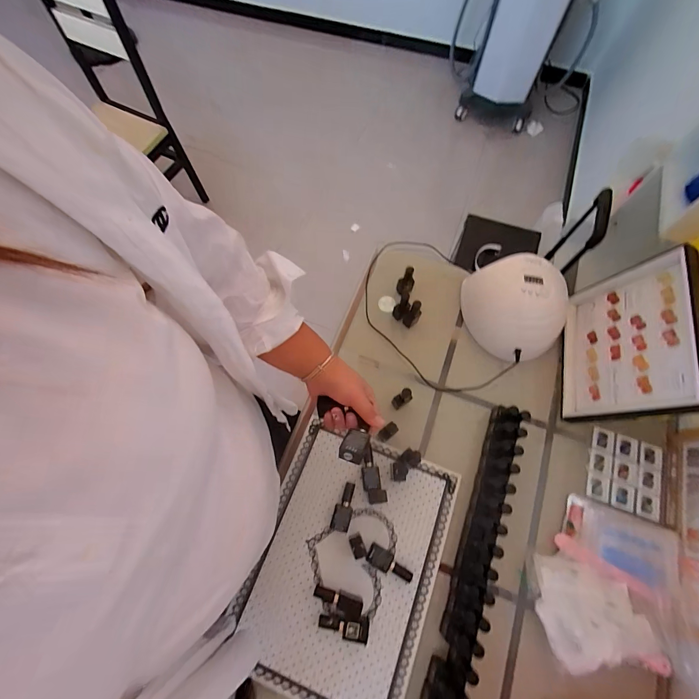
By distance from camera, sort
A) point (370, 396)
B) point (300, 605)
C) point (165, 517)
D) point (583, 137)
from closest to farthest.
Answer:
point (165, 517)
point (370, 396)
point (300, 605)
point (583, 137)

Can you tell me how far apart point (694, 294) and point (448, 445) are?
474mm

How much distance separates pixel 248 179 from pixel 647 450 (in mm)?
1743

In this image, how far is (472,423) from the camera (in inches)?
29.06

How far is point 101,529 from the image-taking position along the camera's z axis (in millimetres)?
175

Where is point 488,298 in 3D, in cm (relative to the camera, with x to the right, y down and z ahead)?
(28.3, -10.4, 70.2)

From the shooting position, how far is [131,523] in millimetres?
190

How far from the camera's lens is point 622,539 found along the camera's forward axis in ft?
1.902

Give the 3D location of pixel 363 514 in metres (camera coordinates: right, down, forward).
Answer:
(0.025, 0.290, 0.607)

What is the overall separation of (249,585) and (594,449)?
656 millimetres

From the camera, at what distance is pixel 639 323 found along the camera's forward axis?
1.954ft

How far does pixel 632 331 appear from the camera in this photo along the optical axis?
60.3 cm

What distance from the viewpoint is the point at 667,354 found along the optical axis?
0.540m

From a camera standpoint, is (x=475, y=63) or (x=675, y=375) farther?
(x=475, y=63)

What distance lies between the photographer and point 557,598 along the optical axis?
1.764 ft

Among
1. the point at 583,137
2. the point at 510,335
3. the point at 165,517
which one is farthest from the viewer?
the point at 583,137

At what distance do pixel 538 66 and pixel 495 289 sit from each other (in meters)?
1.869

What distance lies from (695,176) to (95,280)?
3.125ft

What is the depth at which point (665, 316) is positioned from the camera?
562mm

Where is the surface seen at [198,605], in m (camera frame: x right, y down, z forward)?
(-0.132, 0.223, 0.302)

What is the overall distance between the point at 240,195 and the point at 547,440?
165.1 cm

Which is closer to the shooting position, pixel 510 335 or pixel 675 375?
pixel 675 375

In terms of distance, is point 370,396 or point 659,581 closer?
point 370,396
